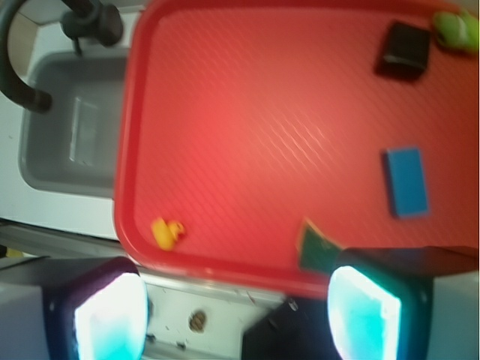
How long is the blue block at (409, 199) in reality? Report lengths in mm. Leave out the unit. 66
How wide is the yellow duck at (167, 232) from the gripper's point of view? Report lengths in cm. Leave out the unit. 3
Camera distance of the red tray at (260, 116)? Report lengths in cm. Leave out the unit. 26
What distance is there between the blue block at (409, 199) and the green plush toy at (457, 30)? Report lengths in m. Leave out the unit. 0.18
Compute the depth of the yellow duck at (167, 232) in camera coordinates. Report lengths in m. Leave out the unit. 0.25
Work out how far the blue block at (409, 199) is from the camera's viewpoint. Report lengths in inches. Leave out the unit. 9
